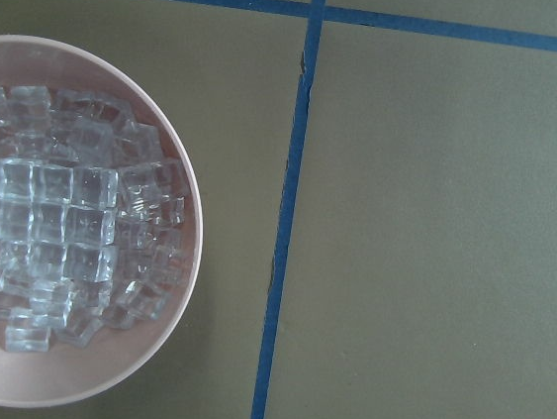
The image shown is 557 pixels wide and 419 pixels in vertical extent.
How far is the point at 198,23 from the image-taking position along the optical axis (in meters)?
0.327

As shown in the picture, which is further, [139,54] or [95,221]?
[139,54]

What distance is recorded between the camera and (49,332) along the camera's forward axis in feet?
0.971

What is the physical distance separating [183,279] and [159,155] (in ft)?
0.259

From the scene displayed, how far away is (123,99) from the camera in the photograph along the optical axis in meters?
0.278

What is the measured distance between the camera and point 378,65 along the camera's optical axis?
327mm

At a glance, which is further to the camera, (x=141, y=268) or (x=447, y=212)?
(x=447, y=212)

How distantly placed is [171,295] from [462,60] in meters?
0.257

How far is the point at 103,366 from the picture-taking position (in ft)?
0.905

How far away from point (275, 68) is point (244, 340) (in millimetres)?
202

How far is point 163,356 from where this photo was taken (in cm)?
34.7

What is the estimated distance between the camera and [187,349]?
34.6 cm

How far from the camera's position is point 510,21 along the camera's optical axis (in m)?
0.324

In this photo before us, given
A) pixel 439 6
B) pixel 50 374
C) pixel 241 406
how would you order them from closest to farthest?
1. pixel 50 374
2. pixel 439 6
3. pixel 241 406

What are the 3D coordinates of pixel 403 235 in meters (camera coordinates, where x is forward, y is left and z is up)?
(0.337, -0.091, -0.019)

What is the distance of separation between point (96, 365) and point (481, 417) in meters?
0.280

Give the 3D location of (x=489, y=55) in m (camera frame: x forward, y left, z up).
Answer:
(0.326, -0.150, 0.109)

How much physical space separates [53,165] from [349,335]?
23.6 centimetres

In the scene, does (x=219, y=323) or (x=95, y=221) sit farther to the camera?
(x=219, y=323)

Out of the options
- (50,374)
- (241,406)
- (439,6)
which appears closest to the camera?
(50,374)

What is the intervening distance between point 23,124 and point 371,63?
0.237 m

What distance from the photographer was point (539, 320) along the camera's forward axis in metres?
0.341

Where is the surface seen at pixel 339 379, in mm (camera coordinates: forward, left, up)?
(346, -46, -128)
